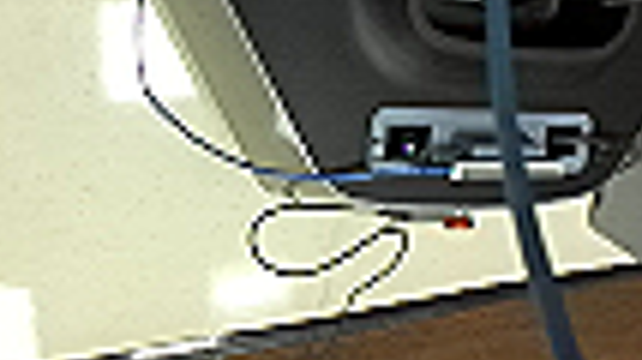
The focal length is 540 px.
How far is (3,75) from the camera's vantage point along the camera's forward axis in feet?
2.04

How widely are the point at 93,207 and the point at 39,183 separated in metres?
0.07

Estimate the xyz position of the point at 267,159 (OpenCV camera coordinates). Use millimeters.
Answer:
(-50, -20, 503)

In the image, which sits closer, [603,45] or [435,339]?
[603,45]

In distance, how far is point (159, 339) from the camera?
81.3 centimetres

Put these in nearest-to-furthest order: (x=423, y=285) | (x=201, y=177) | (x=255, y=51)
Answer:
(x=255, y=51) < (x=201, y=177) < (x=423, y=285)

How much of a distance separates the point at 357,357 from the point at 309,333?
0.12 metres

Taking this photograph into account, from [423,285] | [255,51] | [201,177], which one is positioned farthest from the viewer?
[423,285]

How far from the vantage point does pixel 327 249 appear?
0.87m

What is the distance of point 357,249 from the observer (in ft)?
2.83

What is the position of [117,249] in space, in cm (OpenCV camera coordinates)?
(-27.9, 9.4, 74.0)

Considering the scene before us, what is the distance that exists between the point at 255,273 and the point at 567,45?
0.56m

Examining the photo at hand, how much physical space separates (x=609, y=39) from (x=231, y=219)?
0.53m

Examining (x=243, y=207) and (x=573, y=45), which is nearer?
(x=573, y=45)

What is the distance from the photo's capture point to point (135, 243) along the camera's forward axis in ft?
2.45

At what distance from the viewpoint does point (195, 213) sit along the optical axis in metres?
0.76

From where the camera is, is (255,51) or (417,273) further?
(417,273)

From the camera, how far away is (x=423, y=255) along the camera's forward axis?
952 millimetres

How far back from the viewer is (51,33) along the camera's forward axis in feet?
2.04

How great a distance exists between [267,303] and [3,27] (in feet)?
1.74

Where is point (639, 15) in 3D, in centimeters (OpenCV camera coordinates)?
(28.4, -14.8, 49.1)

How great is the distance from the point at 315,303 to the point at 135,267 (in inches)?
11.71

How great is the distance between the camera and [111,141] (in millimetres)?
689
